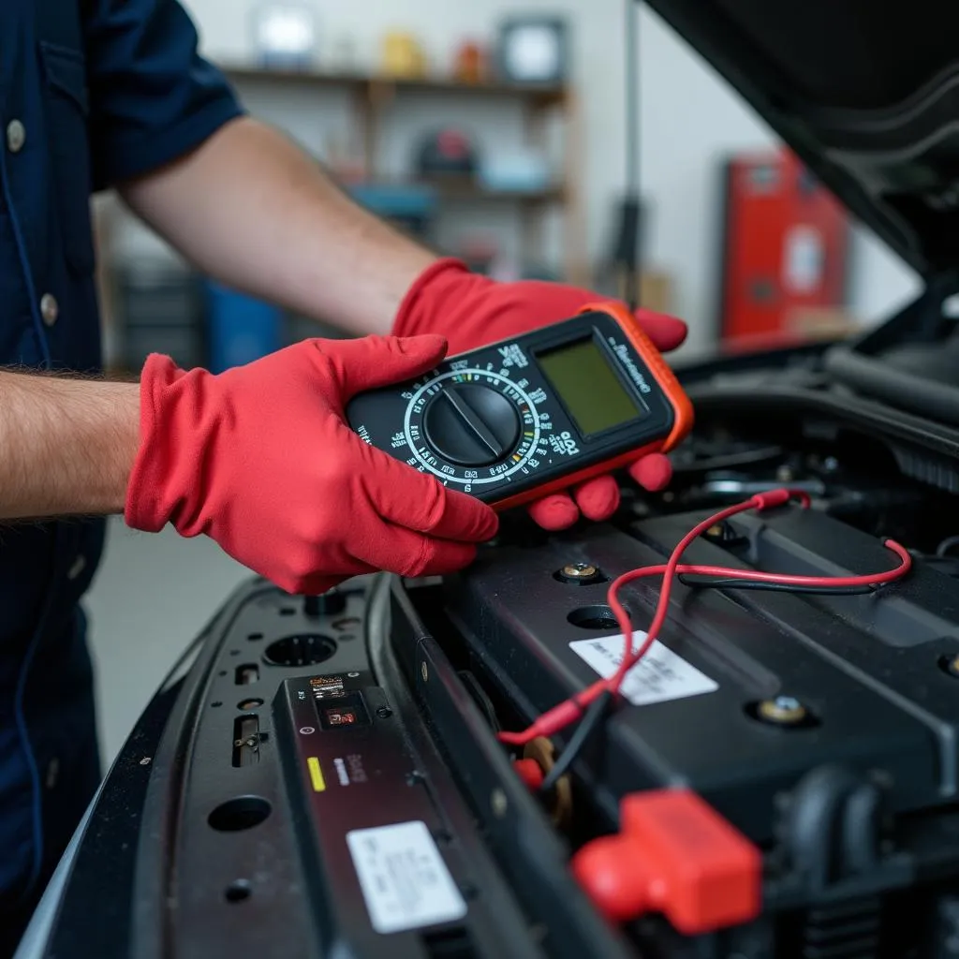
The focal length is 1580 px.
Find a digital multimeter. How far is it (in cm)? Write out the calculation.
Pixel: (533, 410)
Edges: (363, 439), (677, 385)
Apparent span = √((677 − 363)² + (439 − 385)²) = 319 px
True span ≈ 17.9 cm
Depth = focal length × true span / apparent span = 1580 × 17.9 / 319 = 88.7 cm
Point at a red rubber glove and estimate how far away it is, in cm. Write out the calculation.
Pixel: (297, 468)
Edges: (142, 422), (495, 523)
Apparent span = √((495 − 142)² + (523 − 422)²) = 367 px
True span ≈ 19.2 cm
Depth = focal length × true span / apparent span = 1580 × 19.2 / 367 = 82.7 cm
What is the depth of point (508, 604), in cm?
78.5
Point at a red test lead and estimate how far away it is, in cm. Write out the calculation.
Pixel: (662, 604)
Edges: (497, 733), (892, 541)
Apparent span = √((892 − 497)² + (733 − 541)²) = 439 px
True span ≈ 21.5 cm
Depth = focal length × true span / apparent span = 1580 × 21.5 / 439 = 77.4 cm
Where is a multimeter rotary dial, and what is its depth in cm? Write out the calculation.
Pixel: (472, 427)
Edges: (405, 418), (539, 436)
Apparent span = √((539 − 405)² + (436 − 418)²) = 135 px
True span ≈ 7.5 cm
Depth = focal length × true span / apparent span = 1580 × 7.5 / 135 = 87.8 cm
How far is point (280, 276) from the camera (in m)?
1.141
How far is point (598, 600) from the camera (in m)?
0.782
